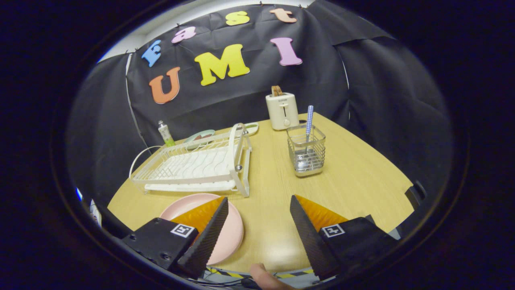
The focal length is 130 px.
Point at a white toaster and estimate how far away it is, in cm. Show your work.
Location: (281, 105)
Endpoints: (268, 113), (297, 107)
Apparent size = sqrt((297 - 268)^2 + (113 - 107)^2) = 30 px
Actual size ≈ 12.1 cm
Distance = focal length * actual size / apparent size = 130 * 12.1 / 30 = 52.4 cm
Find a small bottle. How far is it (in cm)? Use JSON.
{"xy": [163, 127], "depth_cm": 57.1}
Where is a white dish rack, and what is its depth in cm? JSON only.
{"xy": [204, 168], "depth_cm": 37.1}
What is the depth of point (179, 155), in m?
0.491
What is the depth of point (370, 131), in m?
0.600
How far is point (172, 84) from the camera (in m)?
0.669
